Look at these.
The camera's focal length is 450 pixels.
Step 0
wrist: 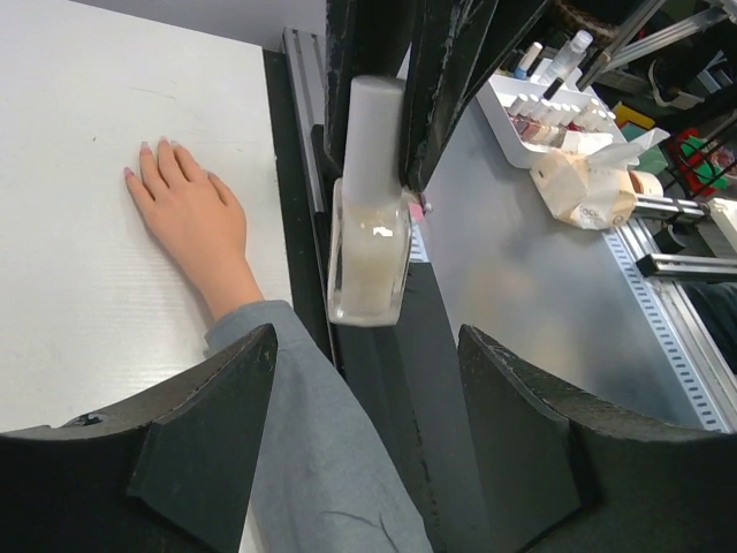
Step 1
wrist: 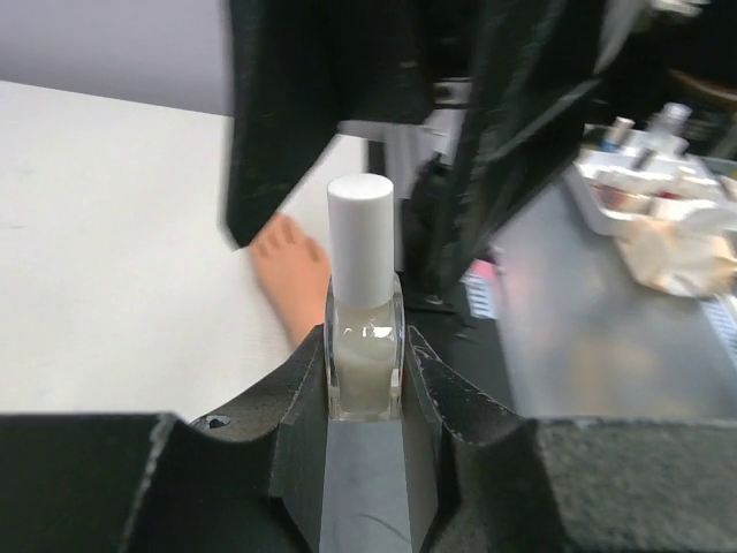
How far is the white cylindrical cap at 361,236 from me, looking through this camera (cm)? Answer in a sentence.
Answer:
Along the camera's viewing axis, the white cylindrical cap at 361,236 is 10.5 cm out.
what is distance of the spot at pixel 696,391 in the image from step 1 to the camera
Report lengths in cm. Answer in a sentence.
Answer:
The spot at pixel 696,391 in the image from step 1 is at a depth of 55.4 cm.
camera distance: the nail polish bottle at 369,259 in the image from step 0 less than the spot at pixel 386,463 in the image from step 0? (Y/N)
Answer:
Y
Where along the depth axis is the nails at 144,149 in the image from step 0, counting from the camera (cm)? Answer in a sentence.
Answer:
From where the picture was taken, the nails at 144,149 in the image from step 0 is about 44.5 cm away.
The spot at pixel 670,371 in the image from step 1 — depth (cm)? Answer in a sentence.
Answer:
Along the camera's viewing axis, the spot at pixel 670,371 in the image from step 1 is 56.6 cm out.
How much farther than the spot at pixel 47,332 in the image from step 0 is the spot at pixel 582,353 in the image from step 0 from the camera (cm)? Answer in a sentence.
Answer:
The spot at pixel 582,353 in the image from step 0 sits deeper in the scene than the spot at pixel 47,332 in the image from step 0, by 20.5 cm.
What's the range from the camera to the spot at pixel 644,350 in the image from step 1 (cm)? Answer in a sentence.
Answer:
The spot at pixel 644,350 in the image from step 1 is at a depth of 57.9 cm.
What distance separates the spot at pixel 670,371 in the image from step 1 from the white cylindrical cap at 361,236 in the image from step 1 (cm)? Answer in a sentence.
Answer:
Measured in 3D, the distance from the spot at pixel 670,371 in the image from step 1 to the white cylindrical cap at 361,236 in the image from step 1 is 61.1 cm.
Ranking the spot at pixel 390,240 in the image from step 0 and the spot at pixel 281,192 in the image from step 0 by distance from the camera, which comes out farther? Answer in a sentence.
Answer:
Of the pair the spot at pixel 390,240 in the image from step 0 and the spot at pixel 281,192 in the image from step 0, the one farther out is the spot at pixel 281,192 in the image from step 0.
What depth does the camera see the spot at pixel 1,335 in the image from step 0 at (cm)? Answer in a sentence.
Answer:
The spot at pixel 1,335 in the image from step 0 is at a depth of 32.6 cm.
